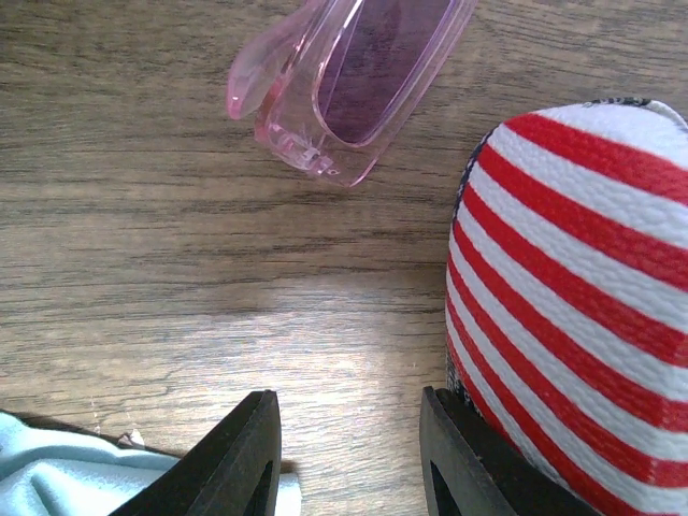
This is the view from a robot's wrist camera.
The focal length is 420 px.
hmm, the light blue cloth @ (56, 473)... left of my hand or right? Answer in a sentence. For alignment with the light blue cloth, the direction of travel is left.
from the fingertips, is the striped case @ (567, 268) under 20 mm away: nope
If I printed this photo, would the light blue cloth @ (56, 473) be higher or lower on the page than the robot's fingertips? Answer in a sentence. The light blue cloth @ (56, 473) is lower in the photo.
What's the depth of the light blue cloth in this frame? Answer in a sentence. The depth at the light blue cloth is 116 mm.
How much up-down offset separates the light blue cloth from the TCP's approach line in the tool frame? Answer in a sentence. The up/down move of the end effector in its own frame that lines it up with the light blue cloth is 31 mm down.
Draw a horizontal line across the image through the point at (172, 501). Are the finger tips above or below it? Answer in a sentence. The finger tips appear above the point at (172, 501) in the image.
